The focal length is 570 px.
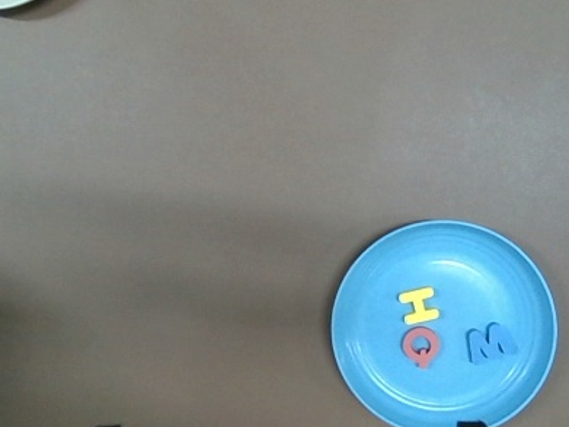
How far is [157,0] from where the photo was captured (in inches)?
21.52

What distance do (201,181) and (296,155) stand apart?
0.10 m

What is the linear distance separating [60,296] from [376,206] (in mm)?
331

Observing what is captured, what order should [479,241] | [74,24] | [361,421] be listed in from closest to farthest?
[479,241] → [361,421] → [74,24]

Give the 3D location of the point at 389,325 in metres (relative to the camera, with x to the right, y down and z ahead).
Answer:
(0.097, 0.104, 0.513)

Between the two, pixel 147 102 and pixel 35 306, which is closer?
pixel 147 102

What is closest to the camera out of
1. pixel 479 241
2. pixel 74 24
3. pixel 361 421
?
pixel 479 241

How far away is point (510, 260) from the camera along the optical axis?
483 millimetres

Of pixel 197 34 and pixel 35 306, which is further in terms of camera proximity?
pixel 35 306

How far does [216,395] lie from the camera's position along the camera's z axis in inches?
21.97

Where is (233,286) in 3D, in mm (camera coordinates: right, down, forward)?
(-48, 70, 548)

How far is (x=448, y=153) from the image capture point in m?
0.50

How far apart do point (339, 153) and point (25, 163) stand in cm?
31.6

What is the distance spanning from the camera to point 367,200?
1.699ft

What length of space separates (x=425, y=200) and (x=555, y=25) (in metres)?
0.19

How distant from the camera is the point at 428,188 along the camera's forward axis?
0.51 m

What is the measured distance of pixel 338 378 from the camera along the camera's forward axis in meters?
0.53

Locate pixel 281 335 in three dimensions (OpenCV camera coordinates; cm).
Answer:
(-0.2, 11.8, 54.1)

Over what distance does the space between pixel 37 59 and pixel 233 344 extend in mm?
340

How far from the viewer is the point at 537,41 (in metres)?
0.48

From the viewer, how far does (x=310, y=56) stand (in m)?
0.52

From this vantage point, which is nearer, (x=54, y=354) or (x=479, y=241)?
(x=479, y=241)

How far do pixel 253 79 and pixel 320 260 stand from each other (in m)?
0.18
